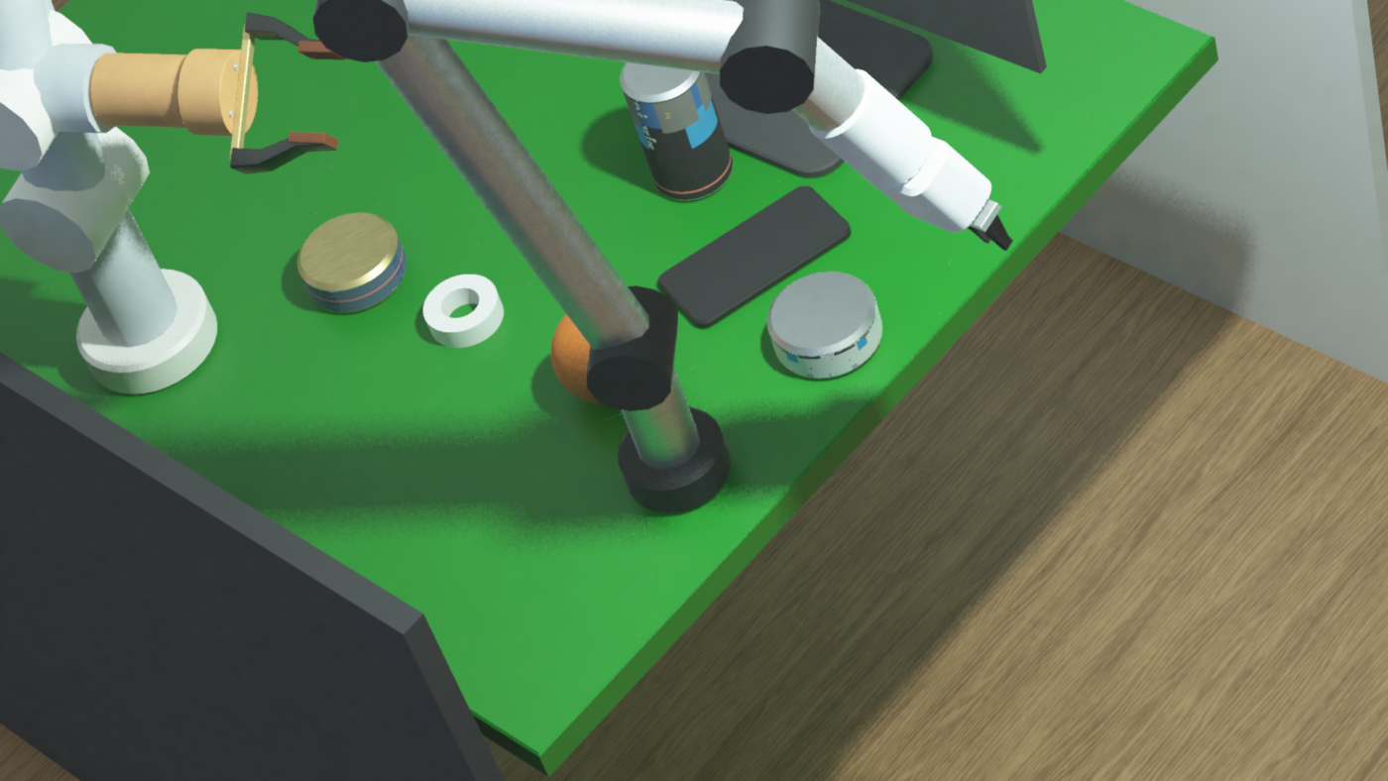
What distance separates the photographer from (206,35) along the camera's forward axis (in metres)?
3.099

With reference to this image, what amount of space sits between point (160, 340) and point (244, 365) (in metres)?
0.070

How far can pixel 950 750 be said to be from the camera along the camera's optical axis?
124.56 inches

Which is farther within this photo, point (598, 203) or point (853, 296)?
point (598, 203)

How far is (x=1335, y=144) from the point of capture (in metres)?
3.099

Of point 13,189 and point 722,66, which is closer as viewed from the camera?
point 722,66

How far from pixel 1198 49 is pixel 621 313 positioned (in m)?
0.599

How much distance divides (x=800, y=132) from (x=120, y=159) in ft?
1.789

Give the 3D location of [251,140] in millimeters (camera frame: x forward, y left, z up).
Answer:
(2995, 379, 214)

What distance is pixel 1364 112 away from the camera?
9.959 feet

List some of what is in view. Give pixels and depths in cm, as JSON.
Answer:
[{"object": "phone", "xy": [753, 257], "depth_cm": 275.7}]

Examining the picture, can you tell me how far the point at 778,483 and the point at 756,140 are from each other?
13.95 inches

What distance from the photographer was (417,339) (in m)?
2.796

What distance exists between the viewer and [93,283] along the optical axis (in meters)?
2.759

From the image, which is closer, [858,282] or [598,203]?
[858,282]

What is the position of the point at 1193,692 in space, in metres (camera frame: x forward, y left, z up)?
(3.144, -0.449, -0.271)

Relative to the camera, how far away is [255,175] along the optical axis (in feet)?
9.728

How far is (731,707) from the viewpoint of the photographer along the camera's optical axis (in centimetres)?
325.3
